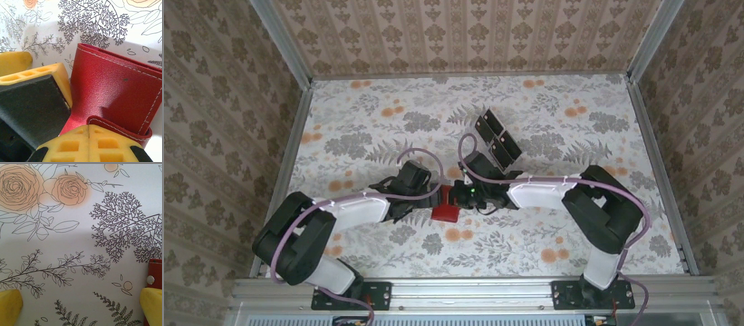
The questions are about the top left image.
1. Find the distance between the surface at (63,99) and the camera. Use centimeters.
The estimated depth of the surface at (63,99) from the camera is 9.5 centimeters.
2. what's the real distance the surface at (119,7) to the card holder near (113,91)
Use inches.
A straight line from the surface at (119,7) to the card holder near (113,91) would be 2.5 inches long.
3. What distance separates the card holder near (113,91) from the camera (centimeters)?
The z-distance from the camera to the card holder near (113,91) is 8.4 centimeters.
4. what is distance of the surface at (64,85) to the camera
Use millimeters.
In this image, the depth of the surface at (64,85) is roughly 98 millimeters.
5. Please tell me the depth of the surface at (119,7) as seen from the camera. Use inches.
The surface at (119,7) is at a depth of 3.8 inches.
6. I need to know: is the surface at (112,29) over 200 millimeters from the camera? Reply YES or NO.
NO
